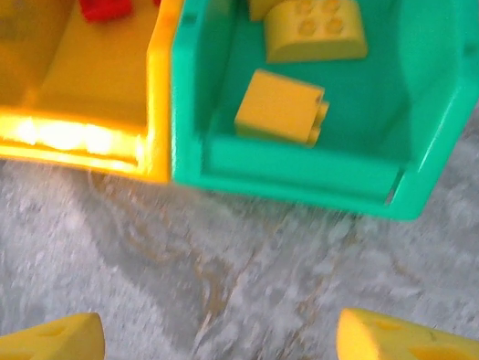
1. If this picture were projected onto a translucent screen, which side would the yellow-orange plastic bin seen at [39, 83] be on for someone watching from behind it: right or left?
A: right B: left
A
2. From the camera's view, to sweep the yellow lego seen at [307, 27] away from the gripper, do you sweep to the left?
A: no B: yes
A
